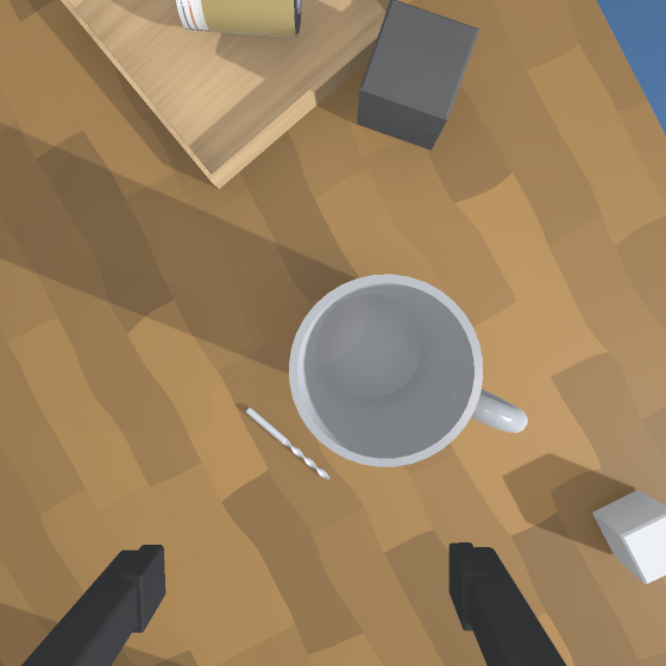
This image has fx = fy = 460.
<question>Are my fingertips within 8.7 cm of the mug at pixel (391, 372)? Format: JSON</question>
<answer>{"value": false}</answer>
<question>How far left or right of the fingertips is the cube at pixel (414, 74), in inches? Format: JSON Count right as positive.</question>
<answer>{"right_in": 1.8}</answer>
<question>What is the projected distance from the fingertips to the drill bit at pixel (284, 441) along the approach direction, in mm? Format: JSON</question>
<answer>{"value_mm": 145}</answer>
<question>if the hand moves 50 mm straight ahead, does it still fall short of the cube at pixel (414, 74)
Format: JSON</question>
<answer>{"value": true}</answer>
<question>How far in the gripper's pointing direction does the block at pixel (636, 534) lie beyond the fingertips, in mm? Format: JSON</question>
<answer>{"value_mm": 113}</answer>
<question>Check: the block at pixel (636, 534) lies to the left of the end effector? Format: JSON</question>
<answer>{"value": false}</answer>
